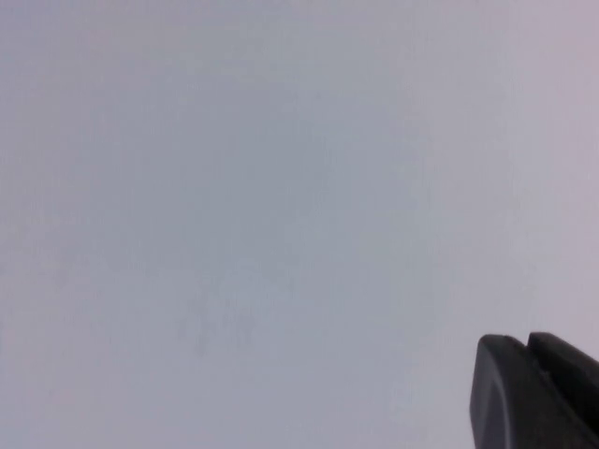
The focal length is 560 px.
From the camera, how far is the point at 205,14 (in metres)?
0.339

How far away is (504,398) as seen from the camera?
3.55 inches

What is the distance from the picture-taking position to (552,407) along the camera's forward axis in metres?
0.083

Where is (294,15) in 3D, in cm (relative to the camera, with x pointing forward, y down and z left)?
(33.8, -12.9, 0.1)

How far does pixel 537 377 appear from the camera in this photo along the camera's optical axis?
3.59 inches

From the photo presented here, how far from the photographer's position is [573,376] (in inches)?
3.61

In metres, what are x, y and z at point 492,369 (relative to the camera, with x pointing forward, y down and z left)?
(0.100, 0.024, -0.035)

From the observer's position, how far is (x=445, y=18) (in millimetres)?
338

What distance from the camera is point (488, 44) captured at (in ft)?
1.107

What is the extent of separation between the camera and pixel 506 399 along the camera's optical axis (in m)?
0.088

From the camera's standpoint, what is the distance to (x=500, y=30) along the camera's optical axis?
337mm

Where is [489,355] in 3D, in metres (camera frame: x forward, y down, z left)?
(0.103, 0.023, -0.035)
